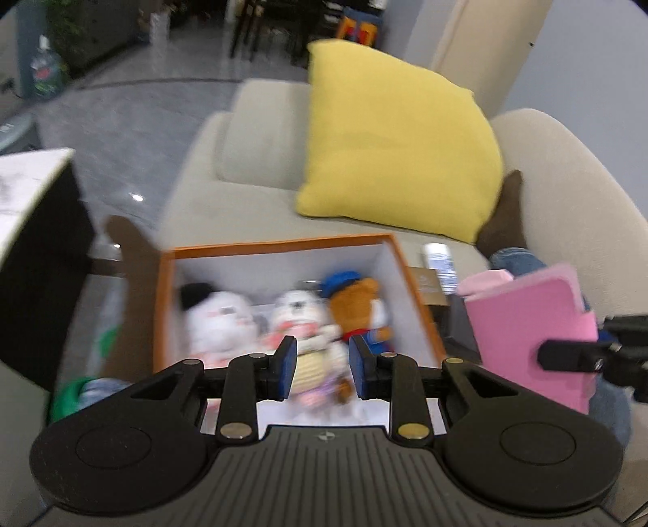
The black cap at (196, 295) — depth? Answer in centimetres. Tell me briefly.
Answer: The black cap at (196, 295) sits about 25.5 cm away.
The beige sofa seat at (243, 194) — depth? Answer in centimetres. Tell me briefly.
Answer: The beige sofa seat at (243, 194) sits about 47.4 cm away.
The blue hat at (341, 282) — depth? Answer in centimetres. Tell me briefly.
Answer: The blue hat at (341, 282) sits about 29.9 cm away.
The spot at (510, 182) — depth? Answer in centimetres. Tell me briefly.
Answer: The spot at (510, 182) sits about 52.1 cm away.
